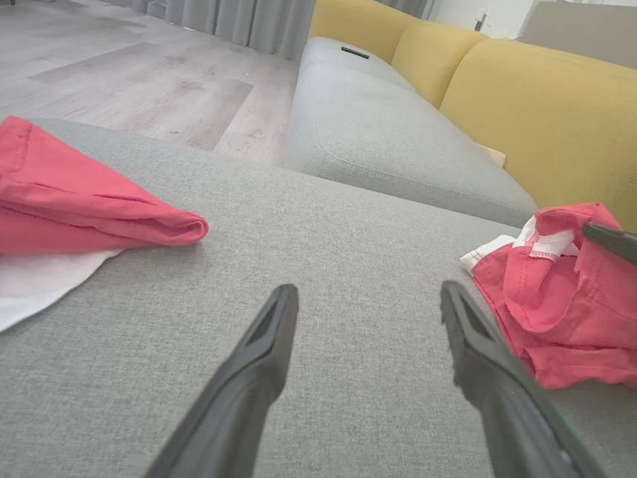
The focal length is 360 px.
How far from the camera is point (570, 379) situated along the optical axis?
22.5cm

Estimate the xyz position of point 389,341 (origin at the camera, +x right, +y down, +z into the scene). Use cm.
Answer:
(5.0, 7.2, 24.6)

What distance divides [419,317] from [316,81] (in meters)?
1.12

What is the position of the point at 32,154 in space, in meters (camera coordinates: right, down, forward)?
(-0.190, -0.056, 0.264)

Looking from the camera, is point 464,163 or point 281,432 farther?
point 464,163

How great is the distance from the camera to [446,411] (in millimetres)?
211

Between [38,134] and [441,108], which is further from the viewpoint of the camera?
[441,108]

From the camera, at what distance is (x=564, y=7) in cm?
140.5

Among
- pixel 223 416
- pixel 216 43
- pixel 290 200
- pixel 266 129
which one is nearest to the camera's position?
pixel 223 416

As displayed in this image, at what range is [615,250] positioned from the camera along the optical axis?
0.22m

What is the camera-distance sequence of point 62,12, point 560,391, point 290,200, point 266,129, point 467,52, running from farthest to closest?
point 62,12
point 266,129
point 467,52
point 290,200
point 560,391

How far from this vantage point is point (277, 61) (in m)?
3.33

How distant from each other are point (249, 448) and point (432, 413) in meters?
0.18

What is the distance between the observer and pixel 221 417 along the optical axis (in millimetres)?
67

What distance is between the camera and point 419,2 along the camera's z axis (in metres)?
3.39

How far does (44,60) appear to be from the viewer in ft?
5.63

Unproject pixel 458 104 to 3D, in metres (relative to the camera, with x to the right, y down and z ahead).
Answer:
(0.582, -0.562, 1.473)

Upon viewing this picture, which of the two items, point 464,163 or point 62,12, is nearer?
point 464,163

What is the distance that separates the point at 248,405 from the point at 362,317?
0.634ft

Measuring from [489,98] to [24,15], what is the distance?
2630 millimetres

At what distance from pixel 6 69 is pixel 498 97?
72.47 inches

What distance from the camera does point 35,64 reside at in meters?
1.64

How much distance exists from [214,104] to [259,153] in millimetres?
539
